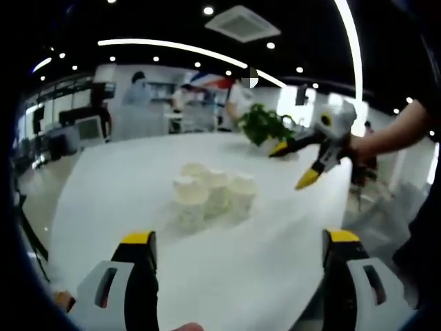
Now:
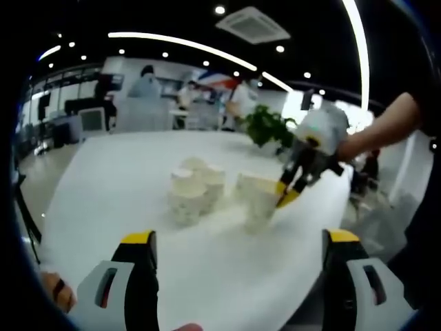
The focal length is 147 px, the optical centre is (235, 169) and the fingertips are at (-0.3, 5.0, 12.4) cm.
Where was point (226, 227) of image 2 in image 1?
[231, 229]
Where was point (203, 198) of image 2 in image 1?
[206, 202]
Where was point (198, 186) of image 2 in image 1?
[200, 191]
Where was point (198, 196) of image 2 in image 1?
[201, 202]
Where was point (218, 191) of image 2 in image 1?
[221, 193]
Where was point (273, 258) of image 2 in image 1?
[278, 259]
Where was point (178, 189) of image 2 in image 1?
[181, 196]
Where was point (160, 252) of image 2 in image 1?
[162, 255]
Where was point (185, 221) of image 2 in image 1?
[189, 227]
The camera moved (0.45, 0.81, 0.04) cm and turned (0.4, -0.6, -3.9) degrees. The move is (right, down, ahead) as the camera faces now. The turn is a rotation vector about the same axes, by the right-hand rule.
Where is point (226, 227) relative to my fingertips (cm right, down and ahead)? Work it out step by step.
Match in image 1: (231, 229)
Lens distortion: small
Without the rotation = (231, 229) rotated by (-0.4, 0.6, 3.9) degrees = (228, 230)
Shift in y = 230 - 227 = 3 px, too small to triangulate
Estimated depth ≈ 30.8 cm
Right of the camera ≈ -2.0 cm
Down from the camera ≈ 12.8 cm
From the fingertips = (right, down, depth) - fingertips = (-2.0, 12.8, 30.8) - (-0.3, 5.0, 12.4) = (-1.7, 7.8, 18.4) cm
Would the fingertips close on that exact spot? no
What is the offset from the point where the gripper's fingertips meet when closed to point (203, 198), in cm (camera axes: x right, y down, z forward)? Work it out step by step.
Match in image 1: (206, 202)
Lens distortion: small
Without the rotation = (206, 202) rotated by (-0.4, 0.6, 3.9) degrees = (205, 201)
Shift in y = 201 - 198 = 3 px, too small to triangulate
Estimated depth ≈ 31.4 cm
Right of the camera ≈ -7.0 cm
Down from the camera ≈ 6.5 cm
From the fingertips = (right, down, depth) - fingertips = (-7.0, 6.5, 31.4) - (-0.3, 5.0, 12.4) = (-6.7, 1.5, 19.0) cm
Would the fingertips close on that exact spot? no
